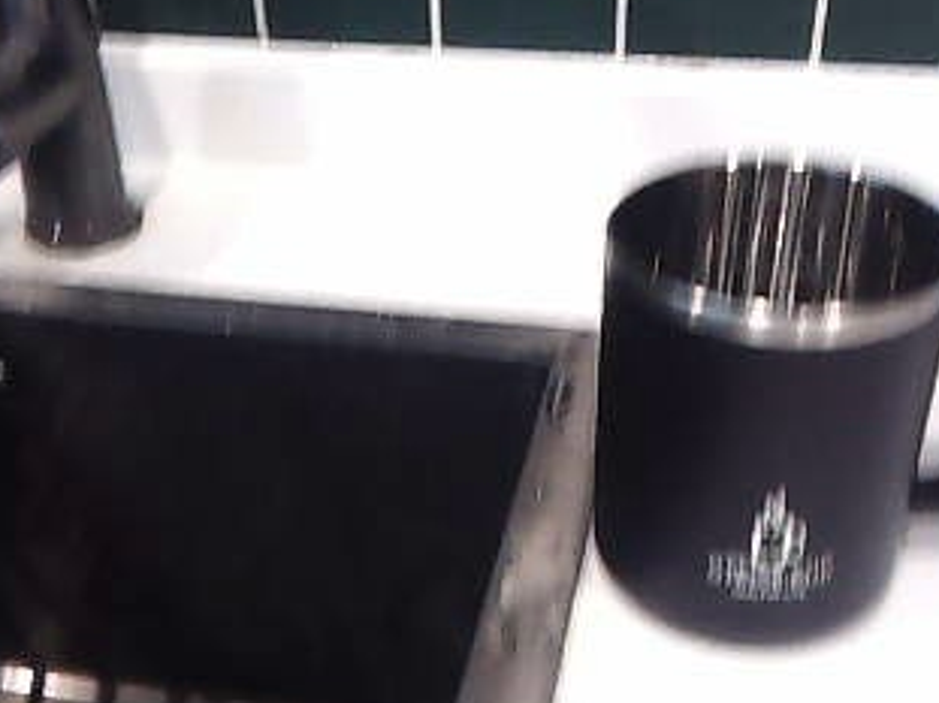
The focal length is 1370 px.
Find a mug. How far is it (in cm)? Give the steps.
Location: (855, 270)
Opposite edges: (816, 633), (848, 169)
Size in the image = √((848 - 816)² + (633 - 169)²) = 465 px
Physical size ≈ 12.2 cm
Distance = focal length × physical size / size in the image = 1370 × 12.2 / 465 = 35.9 cm
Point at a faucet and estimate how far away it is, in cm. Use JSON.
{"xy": [22, 101], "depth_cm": 50.4}
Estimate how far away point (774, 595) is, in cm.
35.4
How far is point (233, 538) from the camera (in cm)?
56.7
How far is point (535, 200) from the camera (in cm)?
59.1
